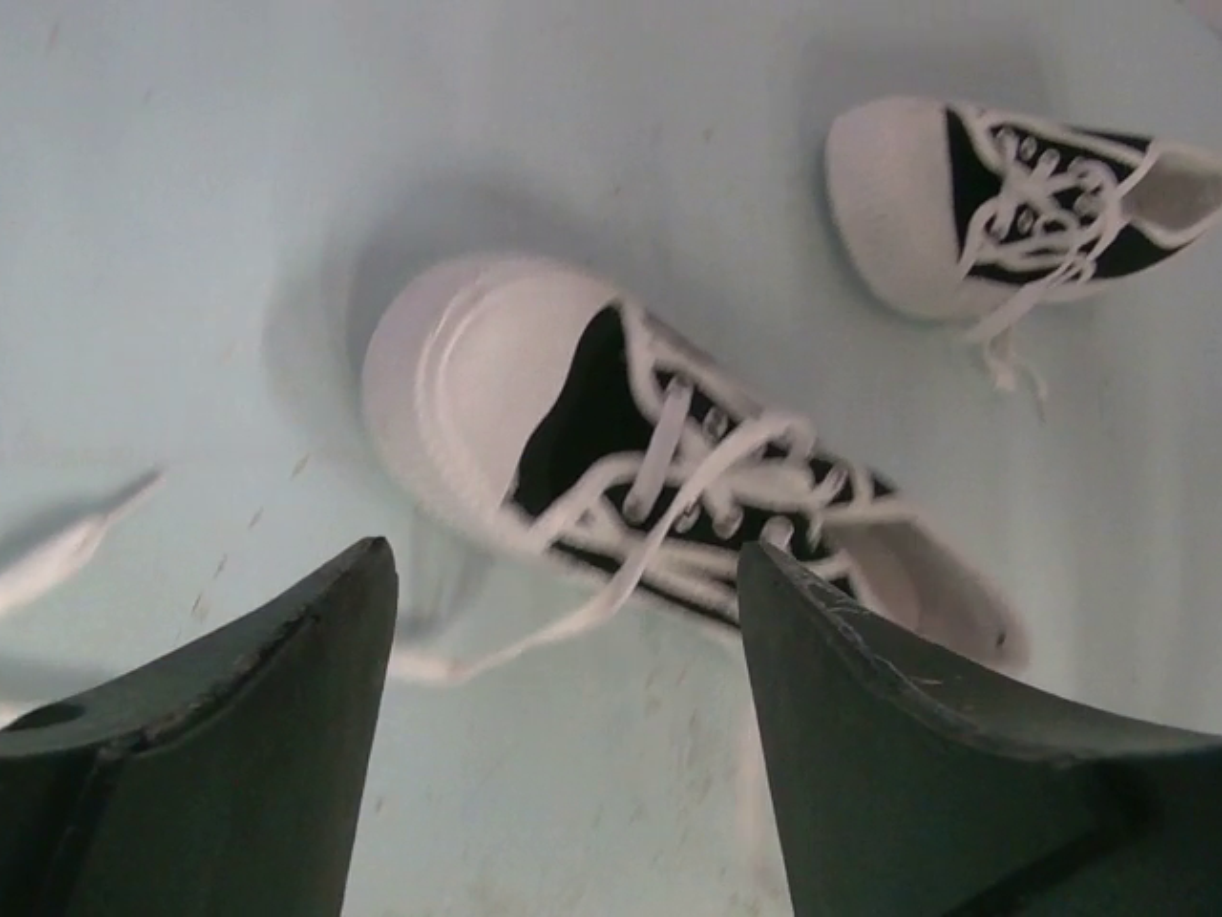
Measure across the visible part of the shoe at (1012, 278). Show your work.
True size: about 12.9 cm
Edges: (994, 375), (1042, 120)
Size in the image = sqrt((1042 - 994)^2 + (375 - 120)^2) = 259 px
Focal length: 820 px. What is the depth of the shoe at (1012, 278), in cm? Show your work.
Distance from the camera = focal length * true size / size in the image = 820 * 12.9 / 259 = 40.8 cm
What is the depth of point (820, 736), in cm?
10.0
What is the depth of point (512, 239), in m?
0.284
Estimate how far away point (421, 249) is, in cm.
26.5
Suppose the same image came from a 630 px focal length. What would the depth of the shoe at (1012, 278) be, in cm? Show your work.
Distance from the camera = focal length * true size / size in the image = 630 * 12.9 / 259 = 31.4 cm
